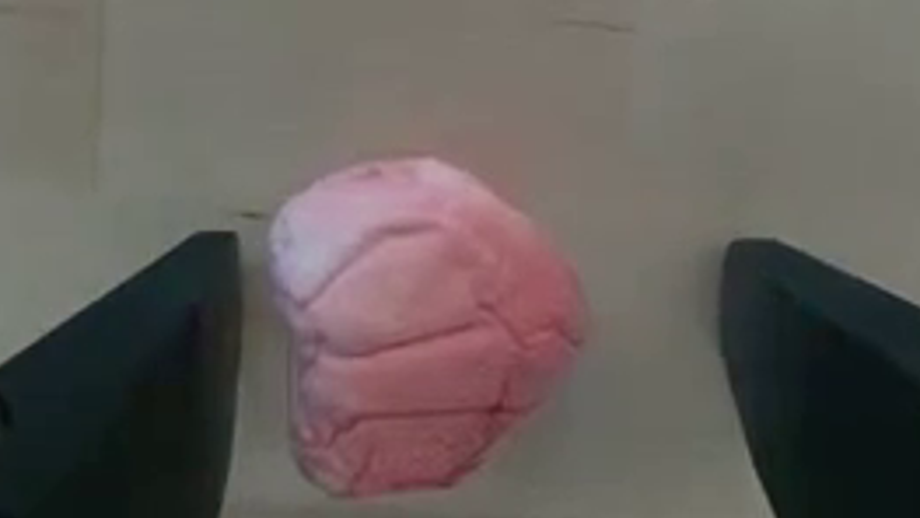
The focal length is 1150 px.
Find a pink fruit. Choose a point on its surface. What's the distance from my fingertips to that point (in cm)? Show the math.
Where the fingertips would meet: pixel (514, 287), depth ≈ 10.9 cm
Pink fruit: pixel (428, 288), depth ≈ 9.9 cm
Forward = object depth - fingertip depth = 9.9 - 10.9 = -1.0 cm
Right of the fingertips ≈ -0.8 cm
Down from the fingertips ≈ -0.1 cm
Distance = sqrt(forward^2 + right^2 + down^2) = sqrt((-1.0)^2 + (-0.8)^2 + (-0.1)^2) = 1.3 cm
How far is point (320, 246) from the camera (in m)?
0.102
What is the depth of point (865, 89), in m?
0.111
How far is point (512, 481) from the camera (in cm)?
11.8
